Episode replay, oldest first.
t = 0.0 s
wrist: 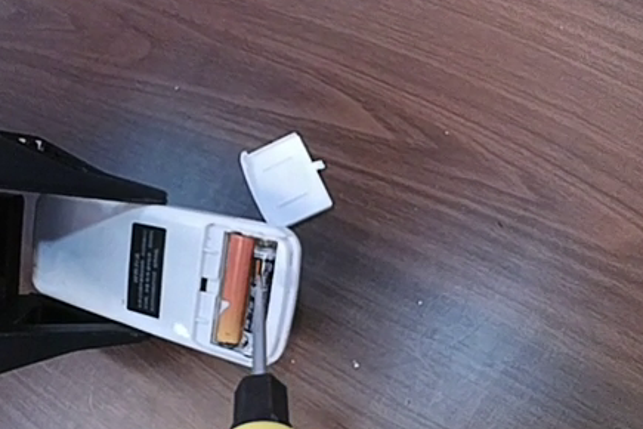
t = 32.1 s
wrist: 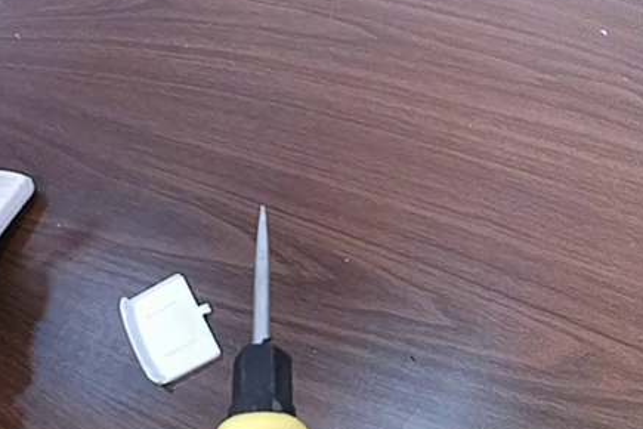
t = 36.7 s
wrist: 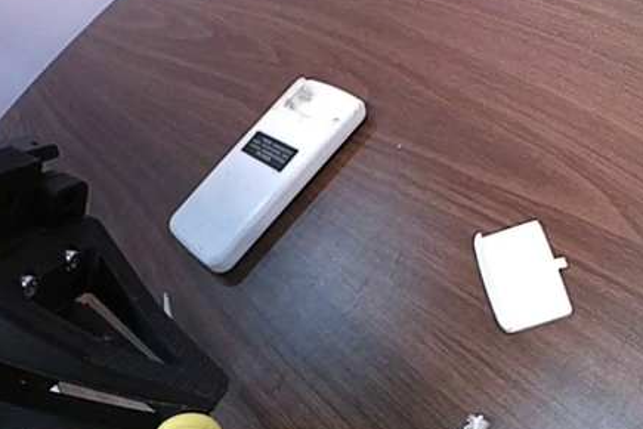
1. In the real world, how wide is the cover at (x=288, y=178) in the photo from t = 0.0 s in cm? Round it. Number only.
4
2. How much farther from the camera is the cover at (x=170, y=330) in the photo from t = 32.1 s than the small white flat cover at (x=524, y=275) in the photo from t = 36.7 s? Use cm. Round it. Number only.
3
